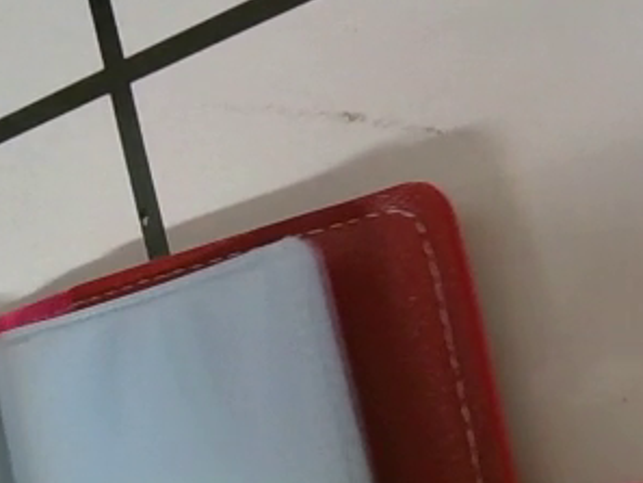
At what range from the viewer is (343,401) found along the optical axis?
0.10 metres

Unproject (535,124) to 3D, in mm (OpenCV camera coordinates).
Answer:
(27, -15, 109)

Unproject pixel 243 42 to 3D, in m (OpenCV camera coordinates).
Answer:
(-0.011, -0.028, 0.128)

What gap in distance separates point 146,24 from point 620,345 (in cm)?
8.4

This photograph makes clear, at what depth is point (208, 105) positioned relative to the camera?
13.0 cm

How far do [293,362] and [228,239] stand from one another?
2.8 centimetres

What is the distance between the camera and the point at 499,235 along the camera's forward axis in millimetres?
110

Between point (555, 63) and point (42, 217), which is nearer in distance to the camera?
point (555, 63)

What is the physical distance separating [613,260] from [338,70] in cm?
4.6

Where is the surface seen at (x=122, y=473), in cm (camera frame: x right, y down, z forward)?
(-2.7, 3.1, 11.3)

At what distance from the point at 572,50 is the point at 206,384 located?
6.2 centimetres

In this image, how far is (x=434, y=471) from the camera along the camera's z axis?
10.3cm

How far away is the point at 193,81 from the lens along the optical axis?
13.1 centimetres

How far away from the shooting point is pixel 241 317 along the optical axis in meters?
0.11

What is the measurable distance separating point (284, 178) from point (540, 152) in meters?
0.04

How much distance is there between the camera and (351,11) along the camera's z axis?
0.12 meters

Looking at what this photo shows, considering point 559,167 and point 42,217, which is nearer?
point 559,167

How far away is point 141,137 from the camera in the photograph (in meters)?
0.13

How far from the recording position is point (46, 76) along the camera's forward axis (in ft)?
0.47

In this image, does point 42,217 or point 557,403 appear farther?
point 42,217
